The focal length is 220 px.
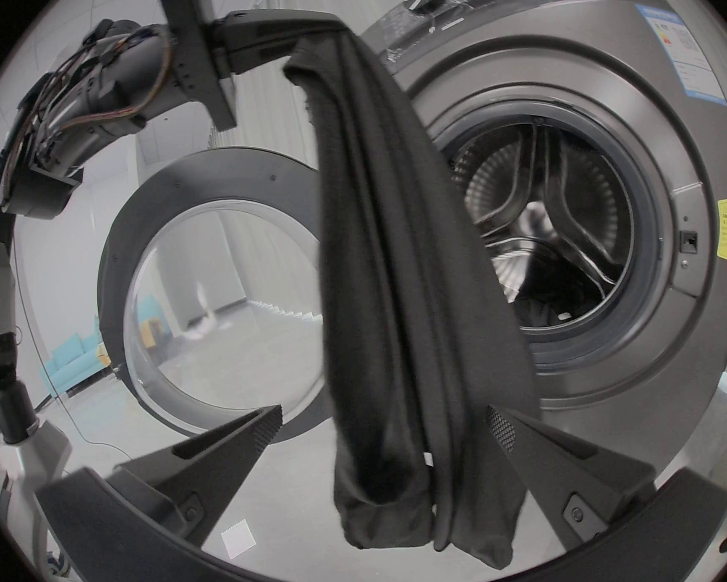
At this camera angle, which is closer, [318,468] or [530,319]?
[530,319]

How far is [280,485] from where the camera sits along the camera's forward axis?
17.08 inches

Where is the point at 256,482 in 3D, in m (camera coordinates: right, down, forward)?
(-0.309, 0.527, 0.448)

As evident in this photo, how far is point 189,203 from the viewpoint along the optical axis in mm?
228

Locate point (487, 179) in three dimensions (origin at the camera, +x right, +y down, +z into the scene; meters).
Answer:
(0.293, -0.272, 0.442)

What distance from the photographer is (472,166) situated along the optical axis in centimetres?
46.3

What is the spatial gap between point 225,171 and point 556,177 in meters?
0.58

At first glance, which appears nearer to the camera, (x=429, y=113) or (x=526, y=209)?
(x=429, y=113)

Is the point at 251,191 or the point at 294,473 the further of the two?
the point at 294,473

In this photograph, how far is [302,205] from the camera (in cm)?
28.4

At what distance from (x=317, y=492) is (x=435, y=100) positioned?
0.77m

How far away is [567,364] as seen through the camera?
0.19m

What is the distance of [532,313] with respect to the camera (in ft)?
1.22

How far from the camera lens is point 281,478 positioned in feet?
1.50

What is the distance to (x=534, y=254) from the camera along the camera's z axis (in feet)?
1.36

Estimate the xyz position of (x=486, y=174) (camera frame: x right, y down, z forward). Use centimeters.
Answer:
(29.2, -28.3, 44.2)

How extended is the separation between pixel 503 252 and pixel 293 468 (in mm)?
797

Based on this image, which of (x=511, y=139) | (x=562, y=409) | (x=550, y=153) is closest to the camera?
(x=562, y=409)

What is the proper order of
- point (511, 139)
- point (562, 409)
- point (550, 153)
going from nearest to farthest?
point (562, 409), point (550, 153), point (511, 139)

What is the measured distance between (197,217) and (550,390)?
510 millimetres

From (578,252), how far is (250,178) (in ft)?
1.99

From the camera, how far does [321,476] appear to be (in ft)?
1.46

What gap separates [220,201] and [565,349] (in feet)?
1.53
